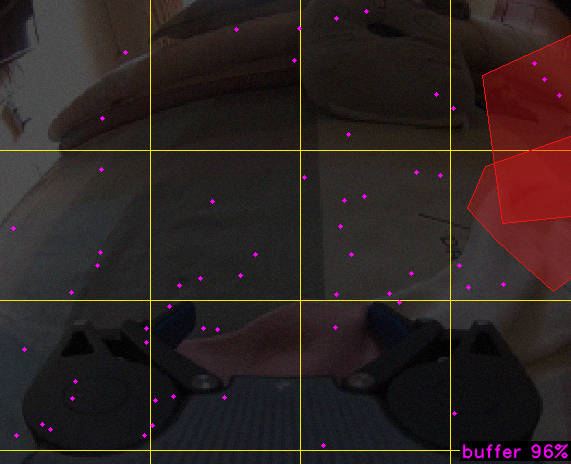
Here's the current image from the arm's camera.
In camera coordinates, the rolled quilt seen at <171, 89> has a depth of 0.572 m.
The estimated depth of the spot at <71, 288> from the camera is 0.216 m.
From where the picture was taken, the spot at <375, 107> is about 0.326 m away.
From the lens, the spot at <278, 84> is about 0.553 m away.
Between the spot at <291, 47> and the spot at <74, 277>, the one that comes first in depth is the spot at <74, 277>.
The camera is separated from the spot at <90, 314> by 0.190 m.
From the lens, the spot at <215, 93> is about 0.581 m away.
